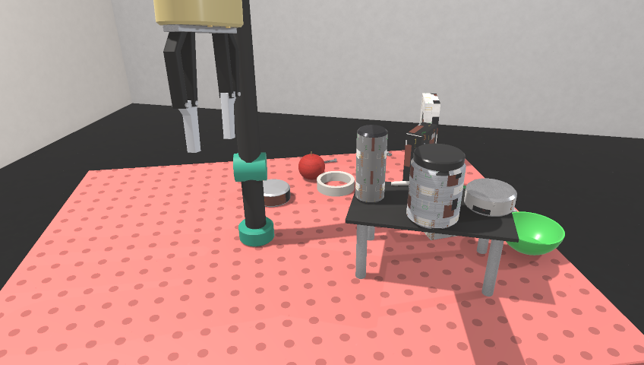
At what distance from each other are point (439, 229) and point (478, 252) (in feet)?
0.67

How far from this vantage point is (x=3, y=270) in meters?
2.21

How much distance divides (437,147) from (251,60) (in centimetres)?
35.0

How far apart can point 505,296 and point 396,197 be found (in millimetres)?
253

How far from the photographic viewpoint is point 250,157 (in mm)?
856

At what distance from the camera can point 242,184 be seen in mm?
889

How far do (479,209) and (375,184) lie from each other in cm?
18.2

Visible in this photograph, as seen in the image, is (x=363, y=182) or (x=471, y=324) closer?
(x=471, y=324)

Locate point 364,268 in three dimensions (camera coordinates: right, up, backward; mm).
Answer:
(78, -155, -830)

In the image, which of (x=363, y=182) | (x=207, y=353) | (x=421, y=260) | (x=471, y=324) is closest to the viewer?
(x=207, y=353)

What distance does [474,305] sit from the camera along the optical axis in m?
0.77

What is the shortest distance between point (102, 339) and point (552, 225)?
33.36 inches

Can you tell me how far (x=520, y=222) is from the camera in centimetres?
95.3

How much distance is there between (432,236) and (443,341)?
27.6 centimetres

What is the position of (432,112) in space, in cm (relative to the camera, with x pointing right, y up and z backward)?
(28.1, 17.9, -116.2)

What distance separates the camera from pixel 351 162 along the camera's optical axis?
4.243 feet

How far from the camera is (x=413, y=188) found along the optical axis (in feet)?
2.42

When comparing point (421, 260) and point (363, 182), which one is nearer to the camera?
point (363, 182)

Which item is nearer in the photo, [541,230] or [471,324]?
[471,324]

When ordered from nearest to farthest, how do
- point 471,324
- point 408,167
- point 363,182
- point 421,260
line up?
point 471,324 < point 363,182 < point 421,260 < point 408,167

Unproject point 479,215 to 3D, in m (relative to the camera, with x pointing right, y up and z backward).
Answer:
(0.271, -0.057, -0.786)

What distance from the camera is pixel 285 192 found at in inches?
42.24

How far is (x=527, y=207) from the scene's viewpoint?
2.68m
